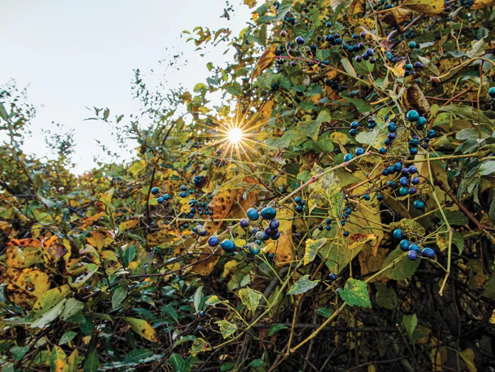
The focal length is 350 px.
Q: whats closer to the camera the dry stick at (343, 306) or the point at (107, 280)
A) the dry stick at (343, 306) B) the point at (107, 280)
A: A
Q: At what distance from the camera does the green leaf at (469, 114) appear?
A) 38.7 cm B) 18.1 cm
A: A
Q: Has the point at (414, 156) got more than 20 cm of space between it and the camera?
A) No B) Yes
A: B
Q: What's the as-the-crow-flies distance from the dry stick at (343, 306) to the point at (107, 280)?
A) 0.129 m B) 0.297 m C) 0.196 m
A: B
